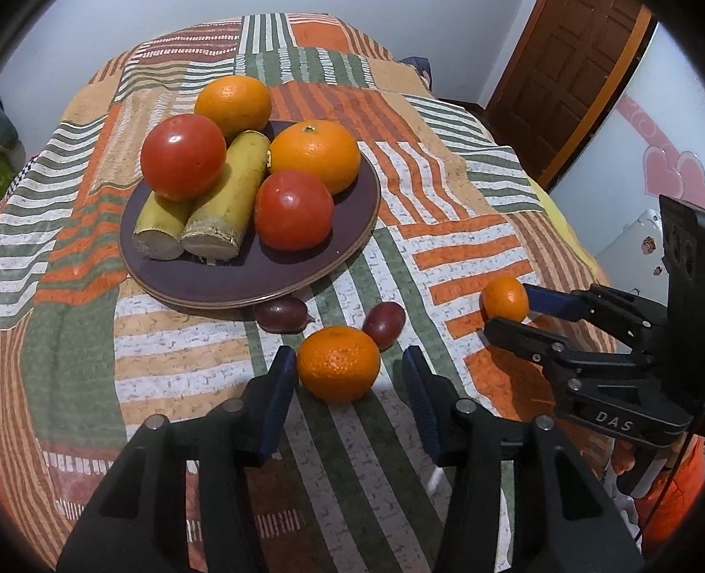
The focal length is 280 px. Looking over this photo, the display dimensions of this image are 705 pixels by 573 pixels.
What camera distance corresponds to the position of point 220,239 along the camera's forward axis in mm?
129

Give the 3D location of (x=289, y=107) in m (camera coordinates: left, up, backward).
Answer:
(0.069, 0.196, -0.251)

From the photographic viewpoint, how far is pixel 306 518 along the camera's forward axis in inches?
3.41

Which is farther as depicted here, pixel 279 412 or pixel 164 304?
pixel 164 304

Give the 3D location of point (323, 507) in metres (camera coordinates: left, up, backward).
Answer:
(0.013, -0.096, -0.091)

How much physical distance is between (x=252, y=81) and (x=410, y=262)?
18.7 cm

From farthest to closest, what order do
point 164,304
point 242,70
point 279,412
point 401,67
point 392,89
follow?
point 401,67 > point 392,89 > point 242,70 > point 164,304 > point 279,412

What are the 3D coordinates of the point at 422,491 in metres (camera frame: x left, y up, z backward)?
(-0.031, -0.091, -0.095)

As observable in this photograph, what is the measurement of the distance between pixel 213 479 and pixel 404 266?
0.149 m

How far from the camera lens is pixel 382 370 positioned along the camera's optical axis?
137 millimetres

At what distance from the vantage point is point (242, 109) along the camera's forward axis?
6.44 inches

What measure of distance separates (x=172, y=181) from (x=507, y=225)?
0.248 metres

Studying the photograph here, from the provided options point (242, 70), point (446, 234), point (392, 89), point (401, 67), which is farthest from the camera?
point (401, 67)

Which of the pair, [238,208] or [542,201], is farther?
[542,201]

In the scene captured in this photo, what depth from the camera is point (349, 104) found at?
262 millimetres

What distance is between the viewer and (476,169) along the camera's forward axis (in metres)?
0.254

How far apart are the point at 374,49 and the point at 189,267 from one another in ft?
1.988

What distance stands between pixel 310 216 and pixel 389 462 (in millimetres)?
125

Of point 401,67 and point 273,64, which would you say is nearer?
point 273,64

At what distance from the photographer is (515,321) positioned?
13.5 cm

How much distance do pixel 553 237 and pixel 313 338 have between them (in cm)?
25.7

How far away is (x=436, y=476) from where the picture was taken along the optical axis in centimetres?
9.9

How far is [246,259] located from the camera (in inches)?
6.12
